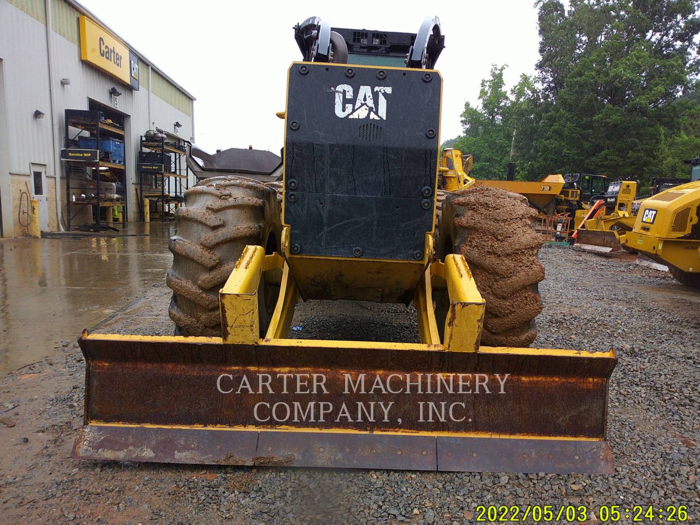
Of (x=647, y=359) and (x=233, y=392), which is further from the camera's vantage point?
(x=647, y=359)

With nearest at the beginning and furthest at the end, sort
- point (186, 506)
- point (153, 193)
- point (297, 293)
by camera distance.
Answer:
1. point (186, 506)
2. point (297, 293)
3. point (153, 193)

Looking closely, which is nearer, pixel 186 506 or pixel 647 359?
pixel 186 506

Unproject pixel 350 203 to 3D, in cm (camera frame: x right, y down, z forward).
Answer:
(0, -34, 293)

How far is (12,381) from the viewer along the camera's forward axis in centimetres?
383

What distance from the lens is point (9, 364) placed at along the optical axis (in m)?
4.20

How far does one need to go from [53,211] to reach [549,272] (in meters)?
15.1

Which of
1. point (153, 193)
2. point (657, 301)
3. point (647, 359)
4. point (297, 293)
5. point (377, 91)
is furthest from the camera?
point (153, 193)

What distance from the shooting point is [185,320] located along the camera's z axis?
321 cm

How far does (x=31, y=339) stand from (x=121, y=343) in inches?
119

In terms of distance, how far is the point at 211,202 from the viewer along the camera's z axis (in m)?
3.35

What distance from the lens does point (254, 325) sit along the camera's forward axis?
261 centimetres

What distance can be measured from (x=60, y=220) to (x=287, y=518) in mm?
17359

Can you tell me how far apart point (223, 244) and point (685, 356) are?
14.9ft

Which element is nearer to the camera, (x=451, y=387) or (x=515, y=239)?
(x=451, y=387)

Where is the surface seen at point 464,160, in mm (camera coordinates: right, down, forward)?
(3523, -3136, 15320)

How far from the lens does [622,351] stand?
4.97 metres

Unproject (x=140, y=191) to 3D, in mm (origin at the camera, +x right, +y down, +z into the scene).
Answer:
(-9906, -3363, 23609)

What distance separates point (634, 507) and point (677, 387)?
6.81 feet

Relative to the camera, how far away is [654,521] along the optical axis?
2.31 m

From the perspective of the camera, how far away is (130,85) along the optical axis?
877 inches

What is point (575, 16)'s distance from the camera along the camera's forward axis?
37.2 metres

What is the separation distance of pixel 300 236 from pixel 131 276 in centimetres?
666
